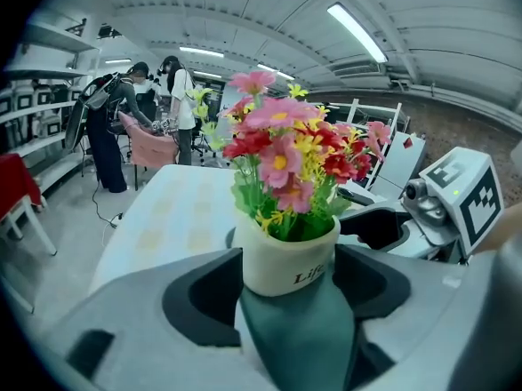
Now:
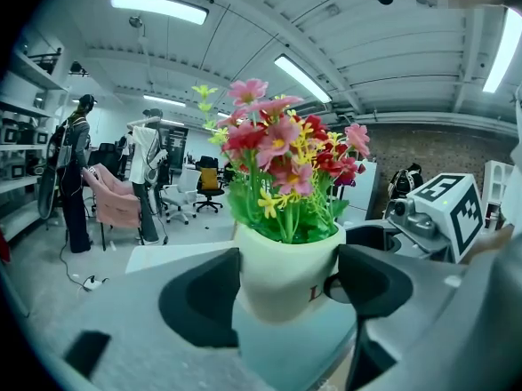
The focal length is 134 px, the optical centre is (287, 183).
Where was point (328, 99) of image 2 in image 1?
[384, 60]
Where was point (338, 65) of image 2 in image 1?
[398, 24]
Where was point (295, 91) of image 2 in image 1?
[348, 45]
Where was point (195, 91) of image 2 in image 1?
[234, 42]
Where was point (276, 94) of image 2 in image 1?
[324, 47]
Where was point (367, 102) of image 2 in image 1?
[426, 73]
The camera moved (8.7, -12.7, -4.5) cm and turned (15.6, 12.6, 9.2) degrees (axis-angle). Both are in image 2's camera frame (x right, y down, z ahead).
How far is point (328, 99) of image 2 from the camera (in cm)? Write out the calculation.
Same point in image 1: (384, 60)
Lens distortion: too large to triangulate
Depth: about 218.6 cm
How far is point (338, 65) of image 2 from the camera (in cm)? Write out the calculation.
Same point in image 1: (398, 24)
Lens distortion: too large to triangulate
Depth: about 170.1 cm
